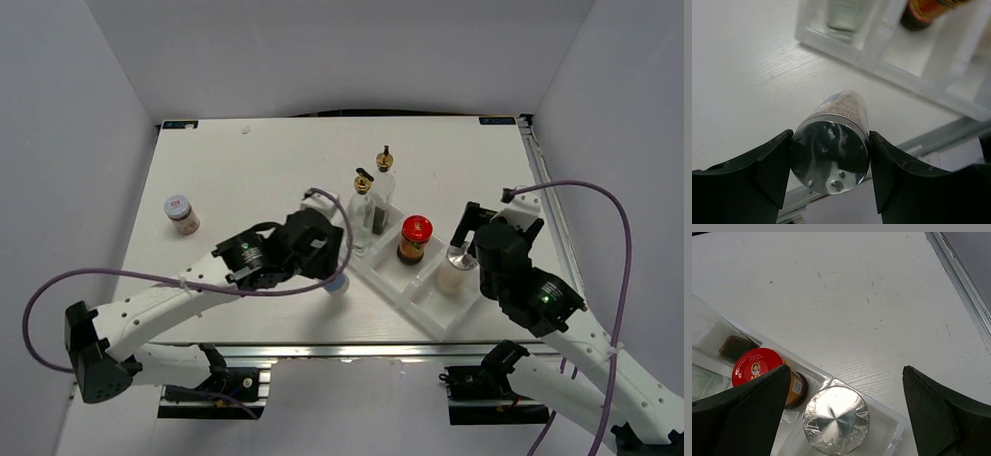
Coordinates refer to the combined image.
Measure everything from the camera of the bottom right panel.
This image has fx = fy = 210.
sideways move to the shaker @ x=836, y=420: left: 1.2 cm
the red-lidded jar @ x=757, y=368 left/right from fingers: left: 11.3 cm
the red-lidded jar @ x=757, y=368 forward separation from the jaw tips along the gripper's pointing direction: 5.9 cm
